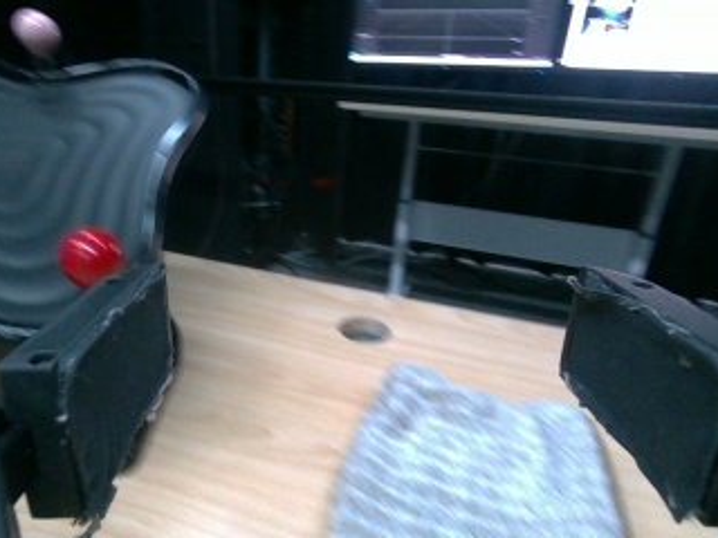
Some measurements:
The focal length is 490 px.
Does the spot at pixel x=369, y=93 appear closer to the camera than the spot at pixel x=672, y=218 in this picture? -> yes
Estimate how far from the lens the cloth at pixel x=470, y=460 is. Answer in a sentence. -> The depth is 0.303 meters.
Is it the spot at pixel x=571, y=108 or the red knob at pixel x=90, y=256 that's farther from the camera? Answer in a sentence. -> It's the spot at pixel x=571, y=108.
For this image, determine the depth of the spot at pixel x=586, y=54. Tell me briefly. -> Estimated at 1.408 meters.
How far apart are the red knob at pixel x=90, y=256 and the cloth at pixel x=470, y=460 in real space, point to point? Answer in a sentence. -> They're about 0.246 meters apart.
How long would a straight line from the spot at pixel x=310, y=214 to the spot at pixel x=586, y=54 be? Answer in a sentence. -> They're about 1.186 meters apart.
